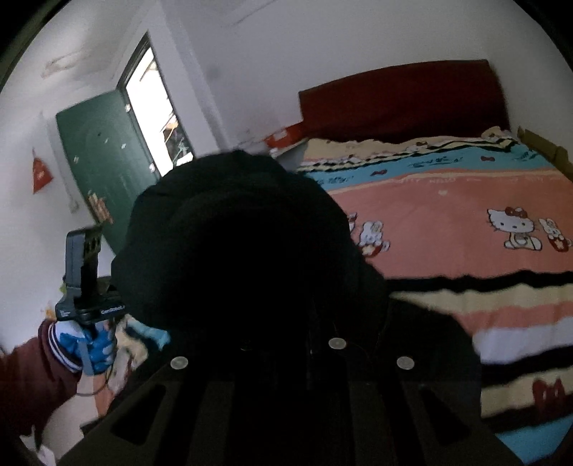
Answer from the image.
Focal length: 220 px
the point at (156, 101) depth estimate ... 67.8 in
the point at (400, 151)/the point at (336, 147) farther from lens ... The point at (336, 147)
distance camera to the point at (186, 240) ... 4.3 in
less depth (the point at (391, 83) vs the point at (254, 115)) ... The point at (391, 83)
the point at (449, 218) z distance from camera ... 18.1 in
